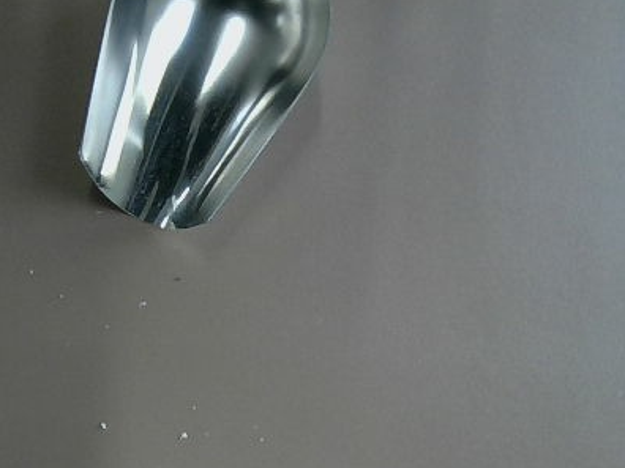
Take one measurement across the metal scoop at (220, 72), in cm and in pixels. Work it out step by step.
Actual size ≈ 9.1 cm
Edge pixels: (103, 41), (298, 93)
Size in the image = √((298 - 103)² + (93 - 41)²) = 202 px
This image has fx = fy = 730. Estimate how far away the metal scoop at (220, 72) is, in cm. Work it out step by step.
Depth = focal length × actual size / size in the image = 730 × 9.1 / 202 = 32.9 cm
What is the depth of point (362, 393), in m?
0.363
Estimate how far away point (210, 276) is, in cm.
36.0
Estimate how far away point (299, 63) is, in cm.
33.8
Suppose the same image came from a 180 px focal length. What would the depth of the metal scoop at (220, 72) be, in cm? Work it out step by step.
Depth = focal length × actual size / size in the image = 180 × 9.1 / 202 = 8.1 cm
